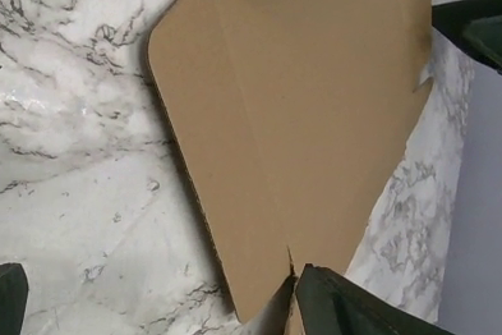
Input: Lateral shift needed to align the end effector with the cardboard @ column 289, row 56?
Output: 6.6 cm to the right, roughly.
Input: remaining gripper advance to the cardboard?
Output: 16.7 cm forward.
